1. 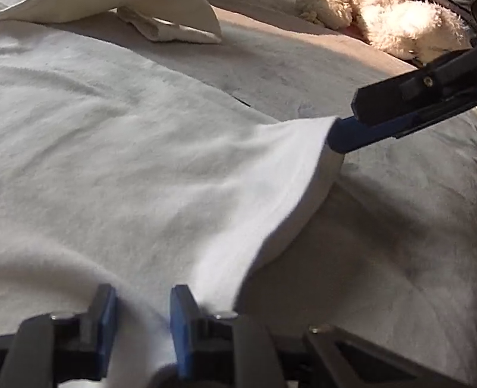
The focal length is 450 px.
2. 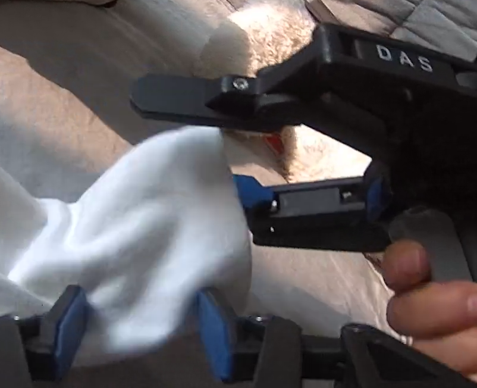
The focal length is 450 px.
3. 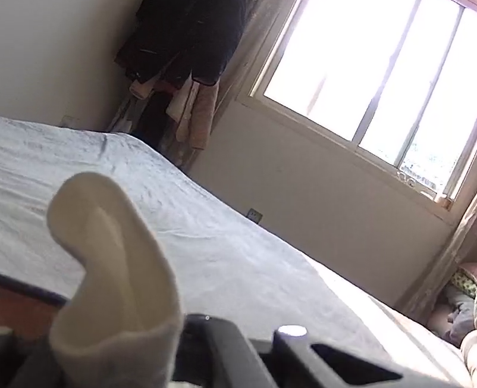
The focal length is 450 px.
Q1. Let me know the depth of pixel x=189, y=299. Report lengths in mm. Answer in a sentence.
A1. Pixel x=189, y=299 sits about 655 millimetres away.

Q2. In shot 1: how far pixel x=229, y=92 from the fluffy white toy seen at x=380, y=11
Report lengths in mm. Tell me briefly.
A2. Roughly 407 millimetres in a straight line.

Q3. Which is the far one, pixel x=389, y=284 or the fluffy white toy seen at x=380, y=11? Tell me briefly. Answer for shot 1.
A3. The fluffy white toy seen at x=380, y=11, I'd say.

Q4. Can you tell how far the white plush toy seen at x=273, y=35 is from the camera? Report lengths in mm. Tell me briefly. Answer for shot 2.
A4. Around 395 millimetres.

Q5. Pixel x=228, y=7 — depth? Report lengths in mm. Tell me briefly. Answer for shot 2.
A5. 518 millimetres or so.

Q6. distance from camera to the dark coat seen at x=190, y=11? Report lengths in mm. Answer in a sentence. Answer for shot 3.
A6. It's about 2270 millimetres away.

